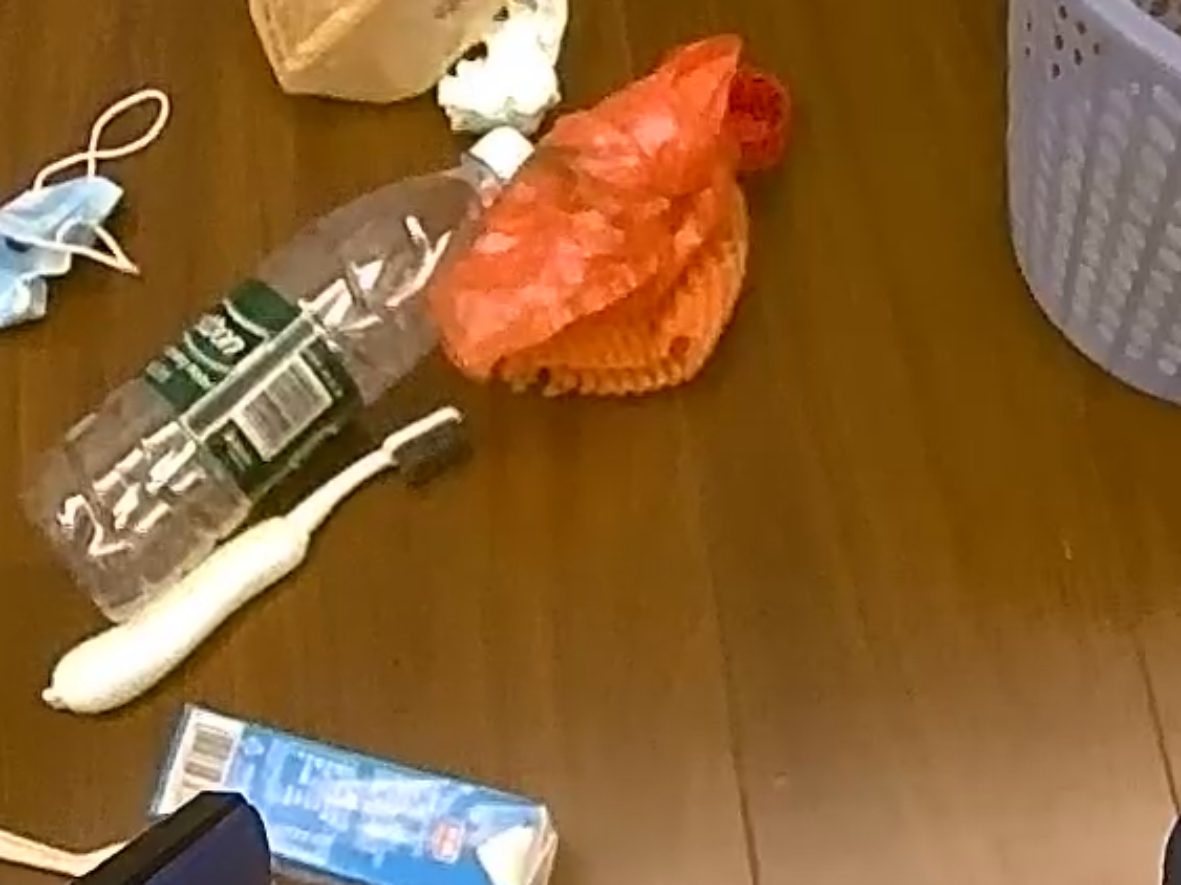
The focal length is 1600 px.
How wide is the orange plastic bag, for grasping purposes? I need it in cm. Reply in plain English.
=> That'd be about 9.1 cm.
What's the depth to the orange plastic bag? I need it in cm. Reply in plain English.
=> Approximately 53.3 cm.
